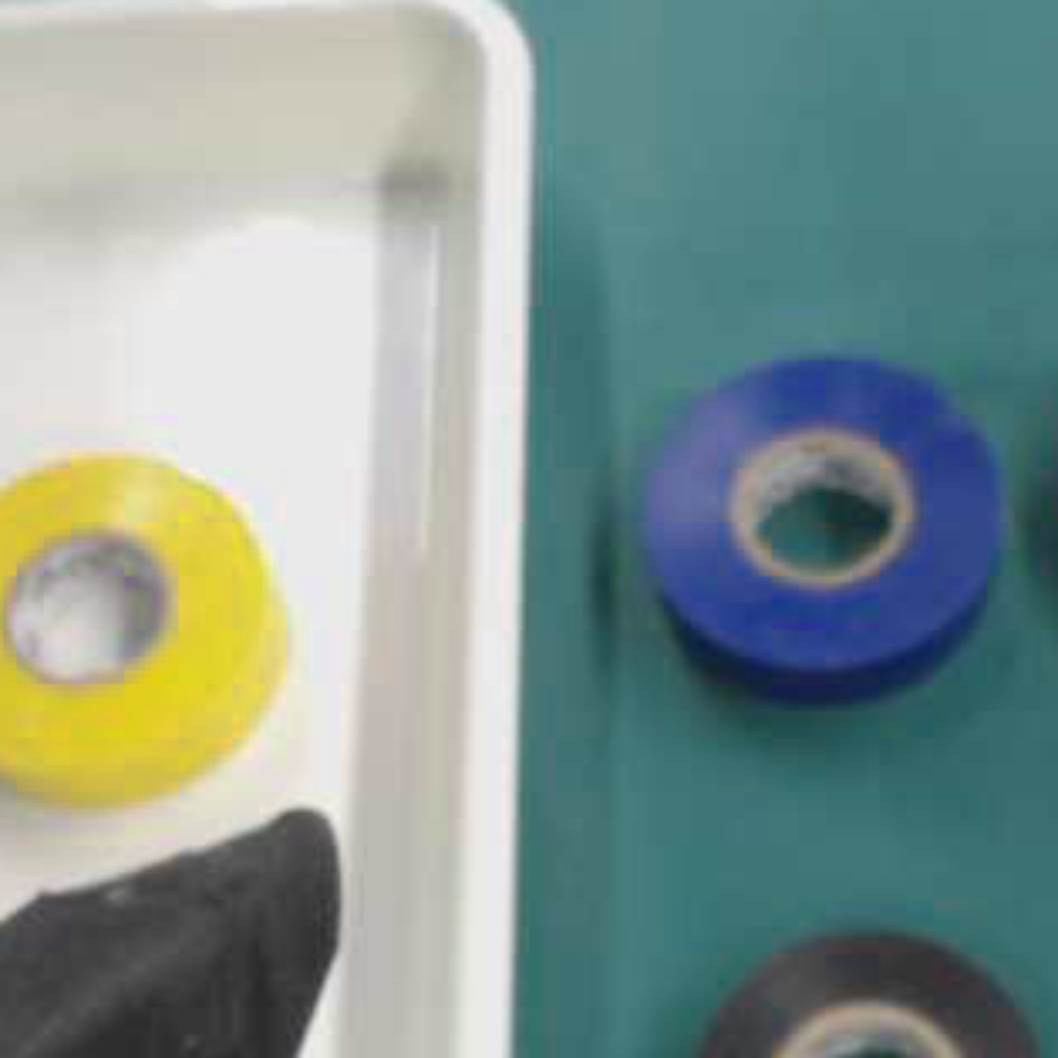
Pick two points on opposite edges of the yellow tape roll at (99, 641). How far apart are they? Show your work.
Physical size ≈ 7.4 cm
Opposite edges: (20, 480), (174, 788)
Apparent size = sqrt((174 - 20)^2 + (788 - 480)^2) = 344 px
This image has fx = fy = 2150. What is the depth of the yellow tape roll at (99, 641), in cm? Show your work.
Distance = focal length * physical size / apparent size = 2150 * 7.4 / 344 = 46.2 cm
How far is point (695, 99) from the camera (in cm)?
50.6
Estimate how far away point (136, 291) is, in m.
0.497
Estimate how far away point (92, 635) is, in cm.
44.9
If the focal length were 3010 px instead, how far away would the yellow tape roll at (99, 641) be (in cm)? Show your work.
Distance = focal length * physical size / apparent size = 3010 * 7.4 / 344 = 64.8 cm
